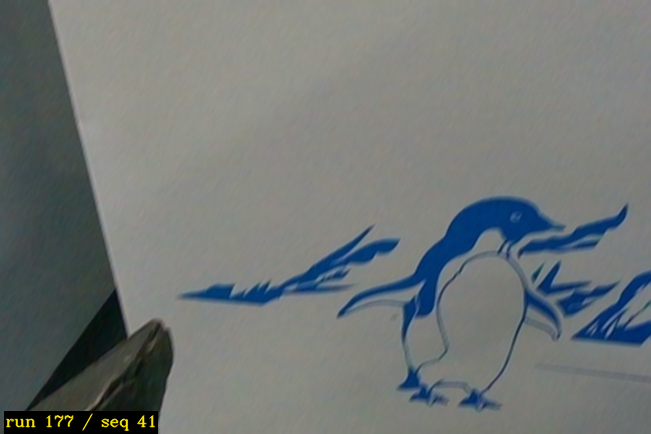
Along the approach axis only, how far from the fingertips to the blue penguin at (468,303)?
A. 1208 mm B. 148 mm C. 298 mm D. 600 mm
B. 148 mm
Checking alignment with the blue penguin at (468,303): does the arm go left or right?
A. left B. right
B. right
